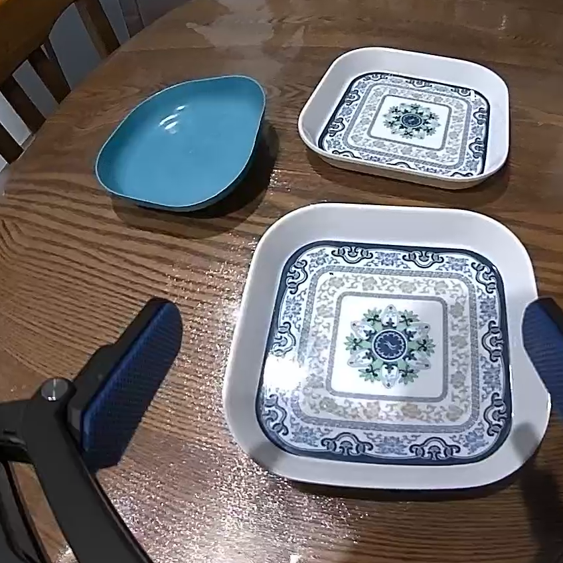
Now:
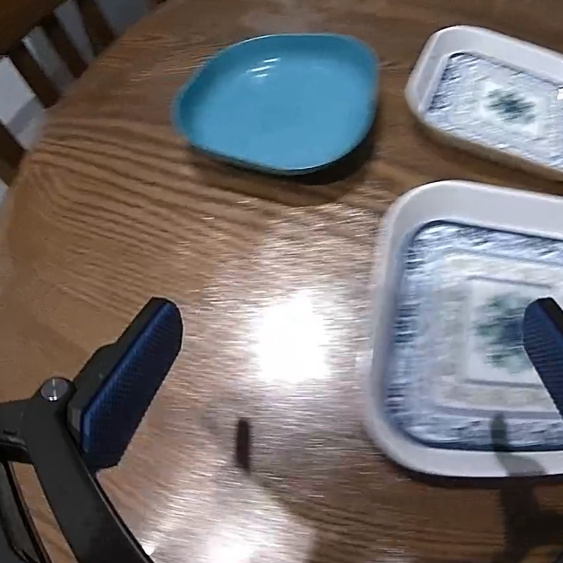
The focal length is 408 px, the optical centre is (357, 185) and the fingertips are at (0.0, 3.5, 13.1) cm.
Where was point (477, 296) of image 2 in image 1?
[351, 312]
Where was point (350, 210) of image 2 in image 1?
[241, 238]
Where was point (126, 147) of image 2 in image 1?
[66, 197]
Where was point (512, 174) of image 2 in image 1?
[408, 187]
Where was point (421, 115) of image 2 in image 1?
[313, 142]
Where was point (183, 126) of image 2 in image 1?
[102, 178]
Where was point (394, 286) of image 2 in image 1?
[270, 306]
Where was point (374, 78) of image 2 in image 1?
[262, 114]
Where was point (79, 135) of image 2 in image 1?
[30, 189]
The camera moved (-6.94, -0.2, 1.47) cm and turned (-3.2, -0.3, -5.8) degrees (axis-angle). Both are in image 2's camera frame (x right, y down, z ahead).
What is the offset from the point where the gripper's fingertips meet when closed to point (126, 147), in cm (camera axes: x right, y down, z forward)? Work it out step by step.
In image 1: (66, 197)
Lens distortion: too large to triangulate
Depth by eye ≈ 25.6 cm
Right of the camera ≈ -16.5 cm
Down from the camera ≈ -2.7 cm
From the fingertips = (right, down, depth) - fingertips = (-16.5, -2.7, 25.6) - (0.0, 3.5, 13.1) = (-16.5, -6.2, 12.5) cm
Between the fingers? no
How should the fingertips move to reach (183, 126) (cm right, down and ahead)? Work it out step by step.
In image 1: (102, 178)
Lens distortion: too large to triangulate
Depth by eye ≈ 24.0 cm
Right of the camera ≈ -11.1 cm
Down from the camera ≈ -3.7 cm
From the fingertips = (right, down, depth) - fingertips = (-11.1, -3.7, 24.0) - (0.0, 3.5, 13.1) = (-11.1, -7.2, 10.9) cm
Between the fingers? no
